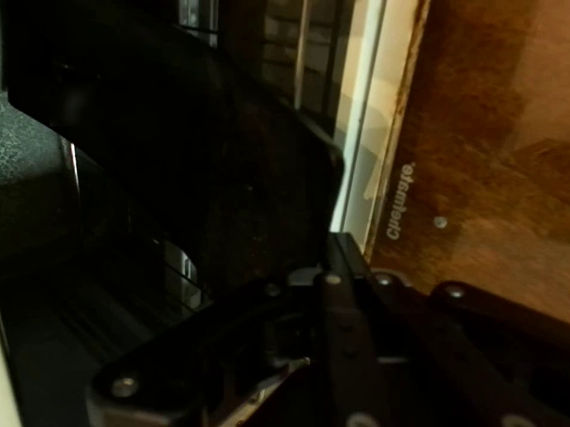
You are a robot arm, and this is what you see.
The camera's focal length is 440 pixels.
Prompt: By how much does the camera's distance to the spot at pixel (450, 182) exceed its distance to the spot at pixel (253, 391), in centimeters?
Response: ~9.7 cm

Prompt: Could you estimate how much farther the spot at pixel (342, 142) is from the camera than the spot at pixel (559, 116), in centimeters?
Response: ~2.9 cm

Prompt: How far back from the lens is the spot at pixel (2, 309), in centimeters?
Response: ~29.5 cm

